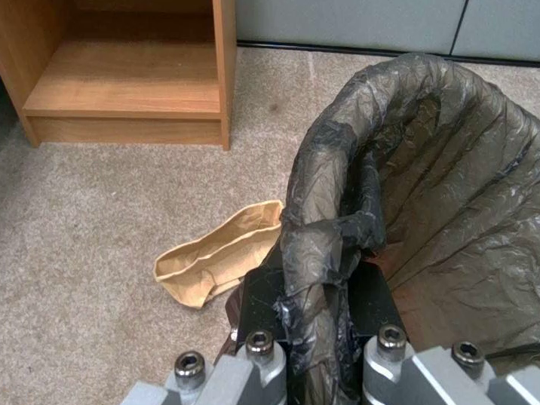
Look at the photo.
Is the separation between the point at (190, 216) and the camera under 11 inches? no
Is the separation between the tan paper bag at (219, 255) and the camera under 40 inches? yes
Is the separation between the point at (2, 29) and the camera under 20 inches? no
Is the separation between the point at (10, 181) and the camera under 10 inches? no
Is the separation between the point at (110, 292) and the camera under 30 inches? yes
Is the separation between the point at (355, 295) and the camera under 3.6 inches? no
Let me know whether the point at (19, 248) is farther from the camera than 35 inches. no
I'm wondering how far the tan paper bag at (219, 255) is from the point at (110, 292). roughly 7.0 inches
